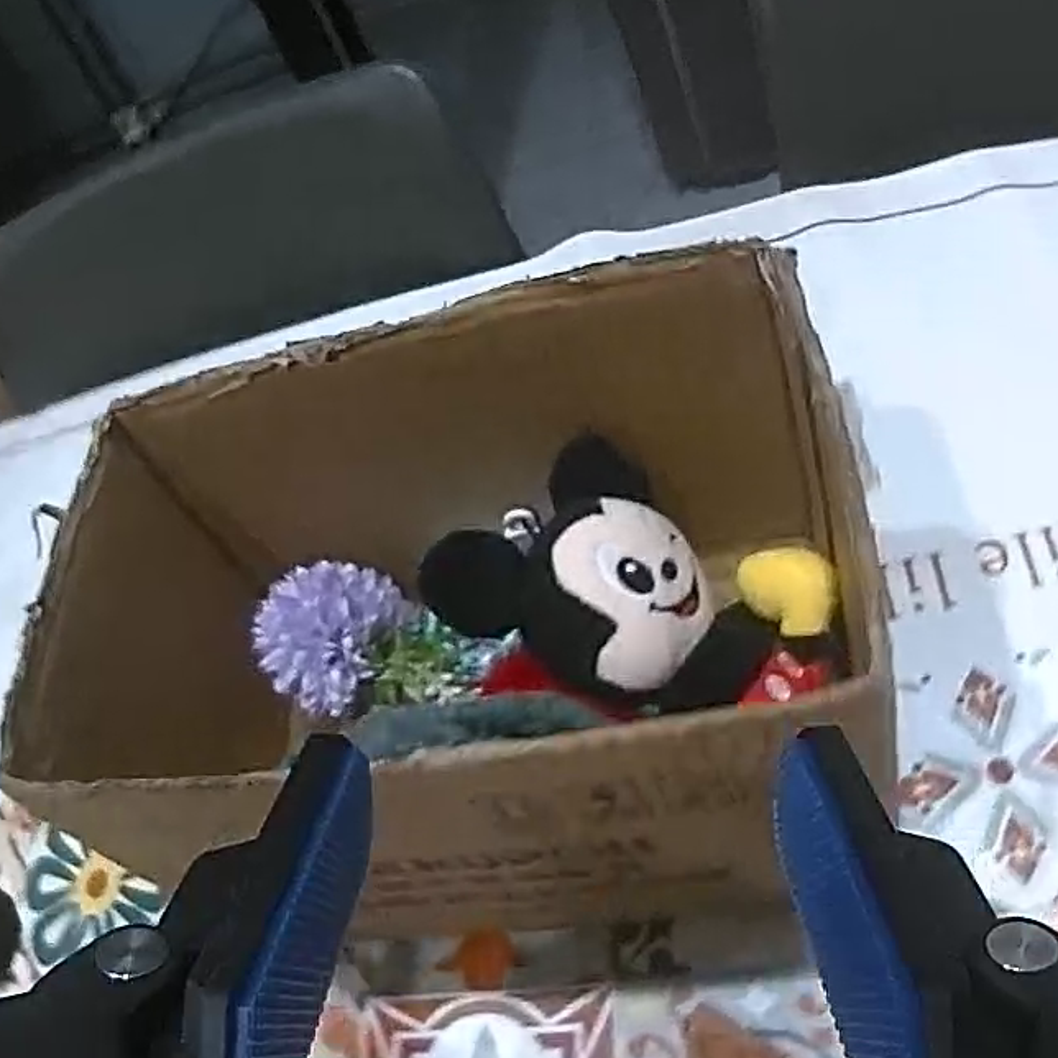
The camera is 13.1 in above the tabletop.
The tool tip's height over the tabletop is 8.4 in.
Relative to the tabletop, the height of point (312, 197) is 2.4 in.
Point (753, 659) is 2.2 in above the tabletop.
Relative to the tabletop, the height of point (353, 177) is 2.5 in.
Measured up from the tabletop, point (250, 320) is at 0.0 in.
